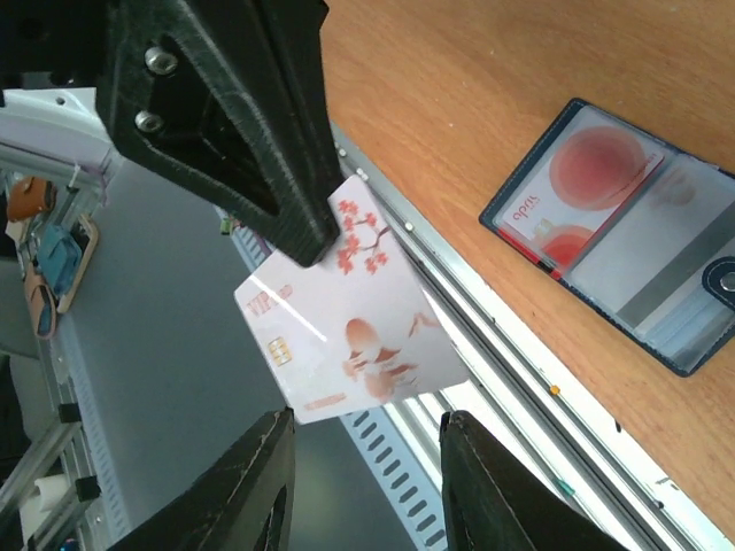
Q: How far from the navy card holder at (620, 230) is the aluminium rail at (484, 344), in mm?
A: around 116mm
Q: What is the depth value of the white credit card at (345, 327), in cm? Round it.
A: around 12cm
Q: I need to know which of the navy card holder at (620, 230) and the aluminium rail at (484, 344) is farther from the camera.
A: the aluminium rail
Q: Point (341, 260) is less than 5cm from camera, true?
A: no
